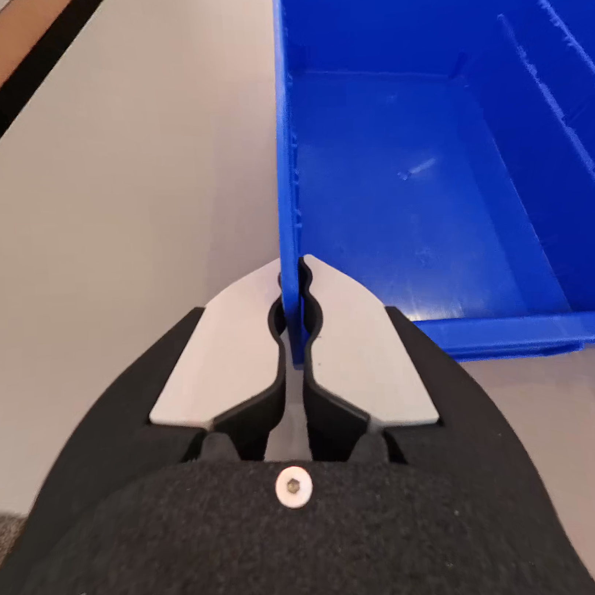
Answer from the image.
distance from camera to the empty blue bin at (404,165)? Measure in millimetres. ~241 millimetres
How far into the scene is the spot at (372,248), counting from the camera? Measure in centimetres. ~21.3 centimetres
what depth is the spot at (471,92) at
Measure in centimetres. ~27.3 centimetres
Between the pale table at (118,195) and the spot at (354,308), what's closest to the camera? The spot at (354,308)
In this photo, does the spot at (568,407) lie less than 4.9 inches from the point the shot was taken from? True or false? False
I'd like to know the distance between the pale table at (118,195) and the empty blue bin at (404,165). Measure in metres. ~0.227 metres
